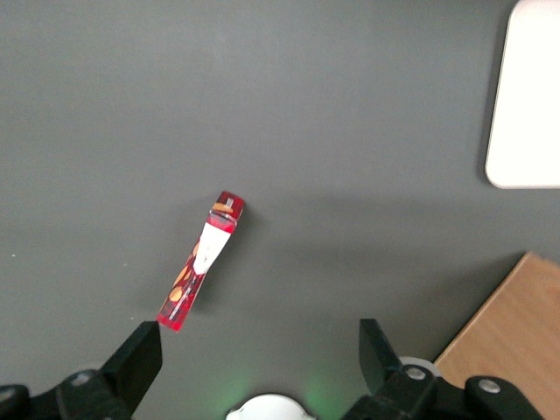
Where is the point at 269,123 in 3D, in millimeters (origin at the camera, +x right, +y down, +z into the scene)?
(-20, -141, 525)

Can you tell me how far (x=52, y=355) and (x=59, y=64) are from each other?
55.5cm

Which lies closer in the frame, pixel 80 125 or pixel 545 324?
pixel 545 324

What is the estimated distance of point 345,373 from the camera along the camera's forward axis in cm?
66.3

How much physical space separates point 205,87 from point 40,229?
38.9cm

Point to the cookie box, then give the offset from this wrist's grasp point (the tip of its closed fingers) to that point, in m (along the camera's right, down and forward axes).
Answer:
[202,260], offset (-0.100, 0.012, 0.313)

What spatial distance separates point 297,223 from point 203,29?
1.072 feet

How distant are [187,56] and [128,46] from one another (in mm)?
89

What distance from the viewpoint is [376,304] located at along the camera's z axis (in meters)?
0.61

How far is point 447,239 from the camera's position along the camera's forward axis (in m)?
0.57

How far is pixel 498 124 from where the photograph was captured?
0.51 m

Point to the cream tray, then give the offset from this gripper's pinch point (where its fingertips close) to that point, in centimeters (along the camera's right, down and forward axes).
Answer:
(528, 97), offset (37.5, -22.5, 33.4)

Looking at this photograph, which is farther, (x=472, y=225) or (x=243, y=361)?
(x=243, y=361)

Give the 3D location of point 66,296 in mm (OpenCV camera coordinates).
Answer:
(-409, 154, 636)

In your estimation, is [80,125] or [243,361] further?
[243,361]

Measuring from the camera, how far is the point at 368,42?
1.592ft

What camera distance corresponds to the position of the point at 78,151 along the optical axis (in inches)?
21.66

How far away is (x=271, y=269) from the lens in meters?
0.60

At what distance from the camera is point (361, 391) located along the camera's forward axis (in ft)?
2.21
